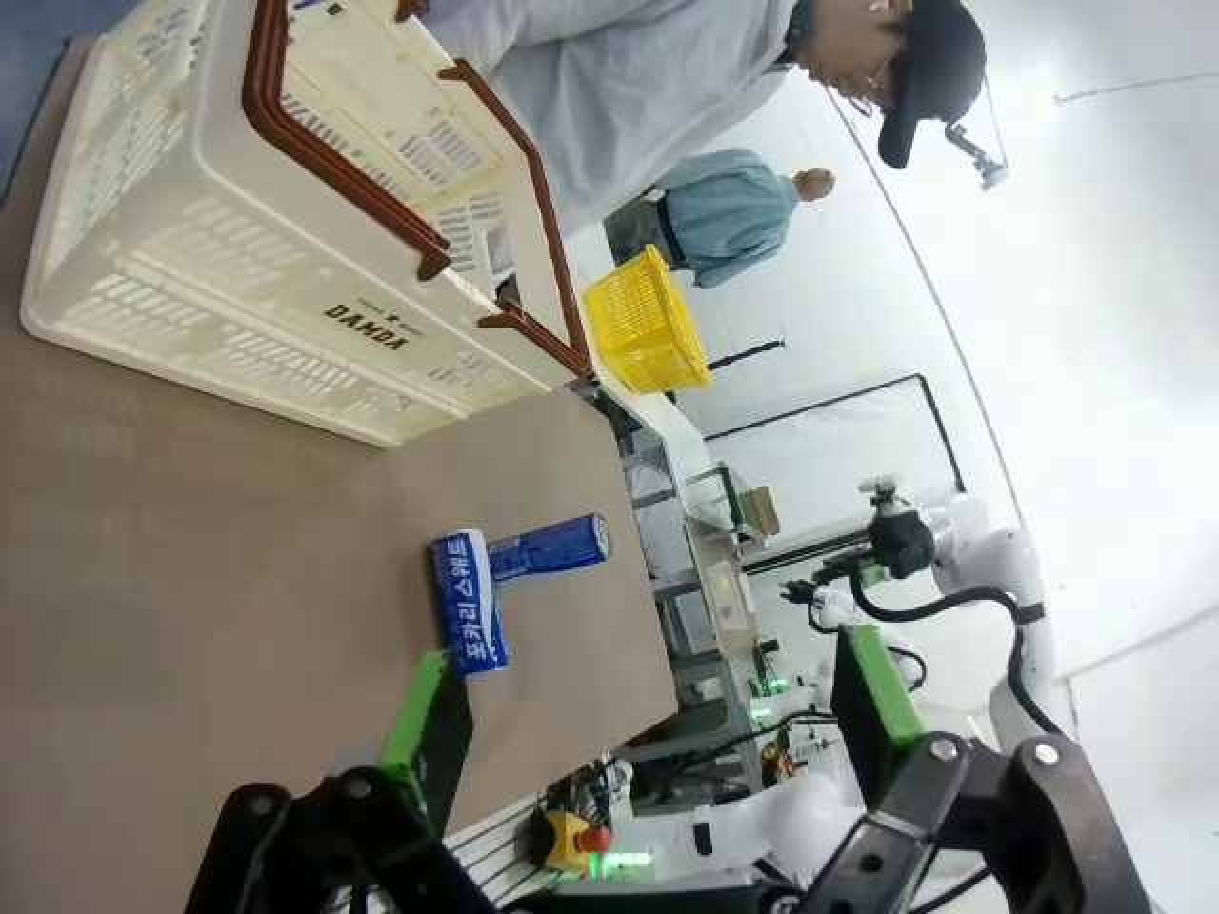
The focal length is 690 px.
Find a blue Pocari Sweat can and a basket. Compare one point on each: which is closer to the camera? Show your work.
Blue Pocari Sweat can: at (459, 553), depth ~ 61.2 cm
Basket: at (644, 334), depth ~ 155.8 cm
Compare the depths: 61.2 < 155.8
Closer: blue Pocari Sweat can
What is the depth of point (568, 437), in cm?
112.9
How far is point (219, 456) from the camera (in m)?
0.414
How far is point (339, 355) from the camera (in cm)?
42.1
